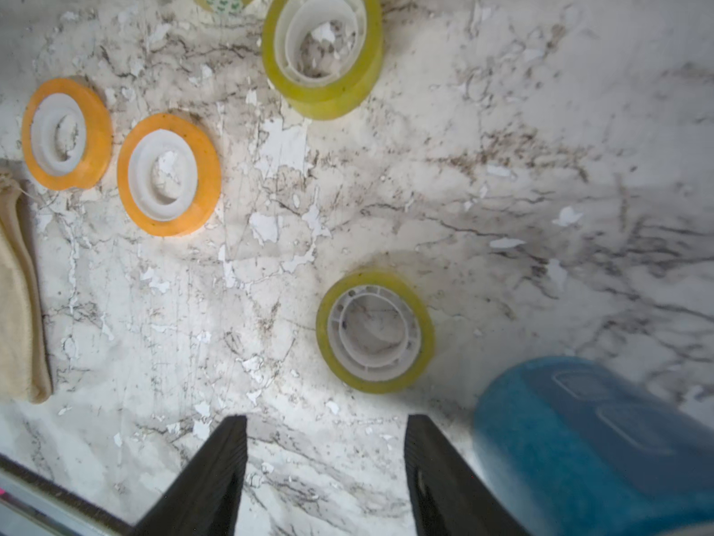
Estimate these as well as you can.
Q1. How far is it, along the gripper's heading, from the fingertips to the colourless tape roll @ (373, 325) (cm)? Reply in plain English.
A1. The gripper's remaining advance to be level with the colourless tape roll @ (373, 325) is 4.6 centimetres.

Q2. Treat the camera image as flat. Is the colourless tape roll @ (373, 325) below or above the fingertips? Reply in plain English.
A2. In the camera image, the colourless tape roll @ (373, 325) is above the fingertips.

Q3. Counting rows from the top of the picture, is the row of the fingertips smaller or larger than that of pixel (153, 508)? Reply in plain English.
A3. The row number is smaller for the fingertips.

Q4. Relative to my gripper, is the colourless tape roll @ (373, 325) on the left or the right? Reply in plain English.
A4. To center on the colourless tape roll @ (373, 325), the arm must translate right.

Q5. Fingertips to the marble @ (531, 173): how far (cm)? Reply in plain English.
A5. The distance separating the marble @ (531, 173) from the fingertips is 11.7 centimetres.

